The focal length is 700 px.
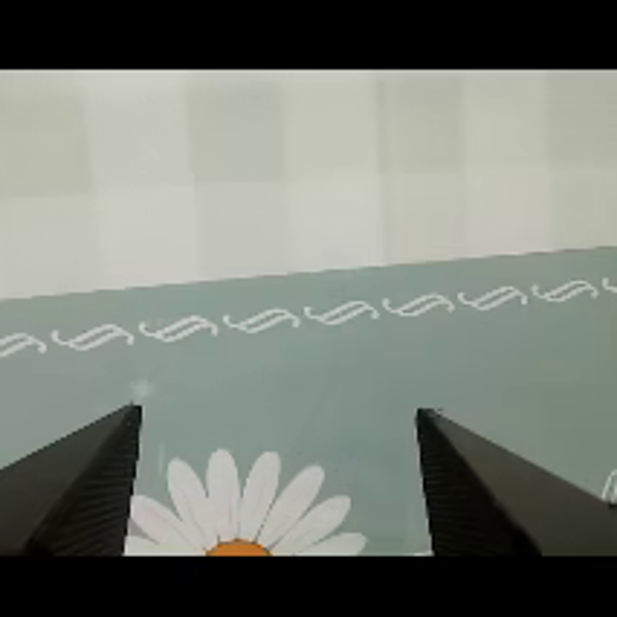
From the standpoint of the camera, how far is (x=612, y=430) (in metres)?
0.331

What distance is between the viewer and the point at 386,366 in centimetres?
30.5

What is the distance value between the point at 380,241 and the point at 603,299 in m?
0.110

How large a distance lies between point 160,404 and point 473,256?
0.149 m

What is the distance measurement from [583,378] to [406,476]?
95 millimetres

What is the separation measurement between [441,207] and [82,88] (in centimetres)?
15.4

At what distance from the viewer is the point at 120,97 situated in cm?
27.2

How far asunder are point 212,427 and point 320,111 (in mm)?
139

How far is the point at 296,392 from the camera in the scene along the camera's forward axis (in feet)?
0.978

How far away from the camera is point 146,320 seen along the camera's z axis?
0.927ft

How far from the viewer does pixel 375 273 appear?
30.0 centimetres

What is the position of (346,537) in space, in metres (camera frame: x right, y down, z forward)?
(0.017, 0.102, 0.308)

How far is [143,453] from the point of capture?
28.6 cm

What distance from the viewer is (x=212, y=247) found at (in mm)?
285

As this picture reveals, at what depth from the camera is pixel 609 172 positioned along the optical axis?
317mm

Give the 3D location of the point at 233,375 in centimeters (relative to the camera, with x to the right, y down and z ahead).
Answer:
(-3.2, 2.8, 29.2)

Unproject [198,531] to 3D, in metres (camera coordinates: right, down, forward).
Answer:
(-0.047, 0.095, 0.294)
